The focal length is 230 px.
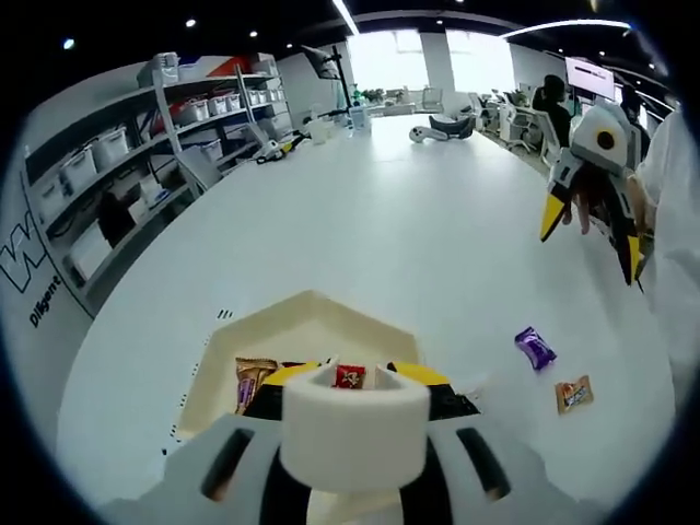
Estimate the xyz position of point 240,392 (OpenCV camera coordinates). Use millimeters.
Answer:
(-96, 109, 154)

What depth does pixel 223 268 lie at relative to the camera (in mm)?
336

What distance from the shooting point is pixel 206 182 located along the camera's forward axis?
112.4cm

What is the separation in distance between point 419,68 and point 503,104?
205.8 cm

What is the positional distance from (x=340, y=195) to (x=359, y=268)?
22.4cm

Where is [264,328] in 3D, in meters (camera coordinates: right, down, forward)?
(-0.089, 0.065, 0.208)

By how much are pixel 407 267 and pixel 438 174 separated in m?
0.299

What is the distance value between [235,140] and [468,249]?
11.884 feet

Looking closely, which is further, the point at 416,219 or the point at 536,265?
the point at 416,219

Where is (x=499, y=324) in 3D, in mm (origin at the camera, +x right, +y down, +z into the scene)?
(135, 58, 180)

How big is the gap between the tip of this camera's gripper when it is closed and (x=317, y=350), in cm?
8.1

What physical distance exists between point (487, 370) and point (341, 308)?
0.448ft

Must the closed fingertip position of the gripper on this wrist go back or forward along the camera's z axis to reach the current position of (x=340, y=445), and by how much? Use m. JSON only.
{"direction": "back", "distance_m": 0.084}

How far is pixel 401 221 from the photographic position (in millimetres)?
336

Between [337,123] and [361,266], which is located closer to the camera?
[361,266]

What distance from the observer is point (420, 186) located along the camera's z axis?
419 millimetres

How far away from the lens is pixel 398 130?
90.8cm

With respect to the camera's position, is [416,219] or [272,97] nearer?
[416,219]

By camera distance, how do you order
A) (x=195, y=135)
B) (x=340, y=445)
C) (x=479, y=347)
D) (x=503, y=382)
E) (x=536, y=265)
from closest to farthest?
(x=340, y=445)
(x=503, y=382)
(x=479, y=347)
(x=536, y=265)
(x=195, y=135)

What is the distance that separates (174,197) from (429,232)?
2.144 meters

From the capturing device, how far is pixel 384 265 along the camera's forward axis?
0.890ft

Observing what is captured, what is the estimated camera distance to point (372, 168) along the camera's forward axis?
539mm

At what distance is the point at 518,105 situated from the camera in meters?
2.314

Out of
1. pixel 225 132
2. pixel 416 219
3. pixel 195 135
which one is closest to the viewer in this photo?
pixel 416 219

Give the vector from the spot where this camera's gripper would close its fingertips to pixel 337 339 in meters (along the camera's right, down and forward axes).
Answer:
(-0.013, 0.019, 0.073)

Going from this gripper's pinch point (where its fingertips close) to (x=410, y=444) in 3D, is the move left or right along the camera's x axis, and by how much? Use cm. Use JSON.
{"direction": "right", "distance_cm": 1.6}

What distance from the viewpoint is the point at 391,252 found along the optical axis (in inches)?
11.33
